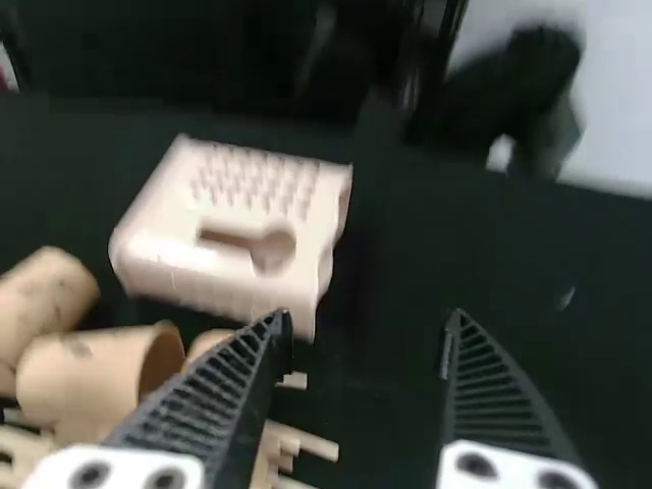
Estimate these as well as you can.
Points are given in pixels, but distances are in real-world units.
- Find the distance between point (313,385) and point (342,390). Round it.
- Straight line: 2 centimetres.
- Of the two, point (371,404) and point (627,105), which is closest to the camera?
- Point (371,404) is in front.
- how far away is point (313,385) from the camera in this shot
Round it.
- Roughly 35 centimetres from the viewpoint.
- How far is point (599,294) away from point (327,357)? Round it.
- Roughly 24 centimetres.
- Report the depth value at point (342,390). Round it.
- Somewhere near 34 centimetres.
